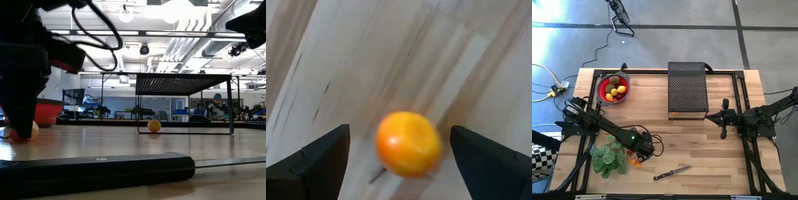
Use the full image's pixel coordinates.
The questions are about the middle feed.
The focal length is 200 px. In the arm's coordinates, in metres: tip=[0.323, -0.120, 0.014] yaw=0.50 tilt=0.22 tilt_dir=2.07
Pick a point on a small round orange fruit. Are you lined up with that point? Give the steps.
Small round orange fruit: pixel (408, 143)
Spot straight below the gripper: (400, 137)
Error right in the image ~ 0.002 m
Error up in the image ~ 0.001 m
Image right, in the arm's axes = (cos(yaw), sin(yaw)) = (cos(0.50), sin(0.50)) = (0.878, 0.479)
Image up, in the arm's axes = (-sin(yaw), cos(yaw)) = (-0.479, 0.878)
Move = error right * image right + error up * image up = 0.002 * (0.878, 0.479) + 0.001 * (-0.479, 0.878) = (0.001, 0.002) m
Goal = tip + move = (0.323, -0.120) + (0.001, 0.002) = (0.324, -0.118) m
Distance to move = sqrt(0.001**2 + 0.002**2) = 0.002 m
Lined up (within 0.02 m)? 0.002 < 0.02, so yes
